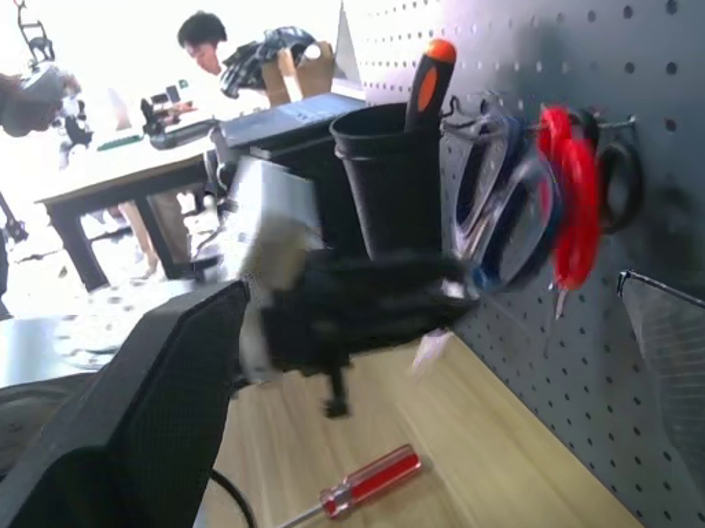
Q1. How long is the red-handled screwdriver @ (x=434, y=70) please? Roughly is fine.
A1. 60 millimeters

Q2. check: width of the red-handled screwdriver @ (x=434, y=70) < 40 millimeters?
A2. Yes

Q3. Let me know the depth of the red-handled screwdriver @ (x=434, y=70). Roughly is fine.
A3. 361 millimeters

